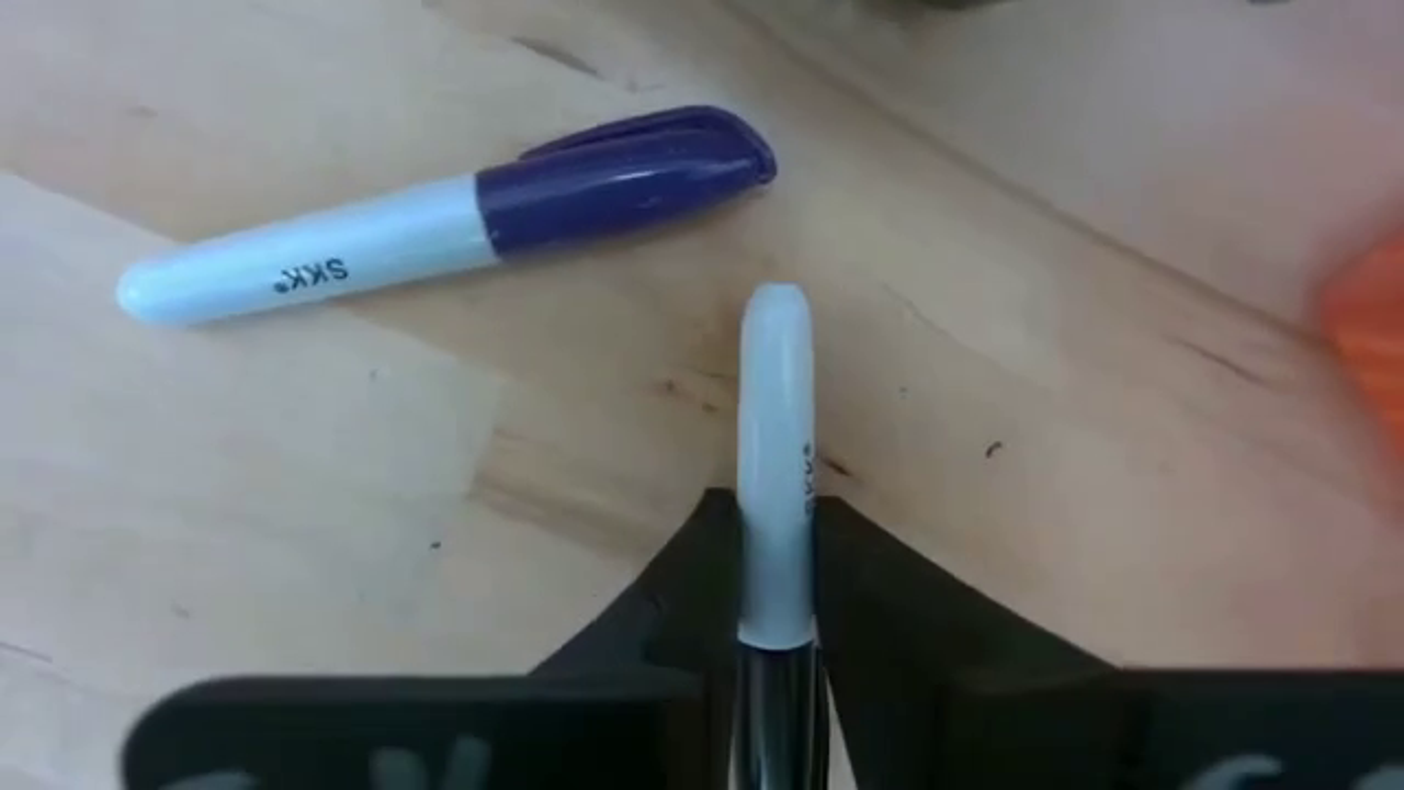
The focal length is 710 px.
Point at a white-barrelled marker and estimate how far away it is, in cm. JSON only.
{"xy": [773, 439], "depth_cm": 9.0}
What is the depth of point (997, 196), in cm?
9.5
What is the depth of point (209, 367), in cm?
9.4
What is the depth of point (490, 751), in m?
0.04
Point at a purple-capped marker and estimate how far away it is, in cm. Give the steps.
Position in the image: (439, 209)
Edge pixels: (120, 303), (764, 142)
Span in the image = √((764 - 120)² + (303 - 142)²) = 664 px
Actual span ≈ 8.5 cm
Depth = focal length × actual span / span in the image = 710 × 8.5 / 664 = 9.1 cm
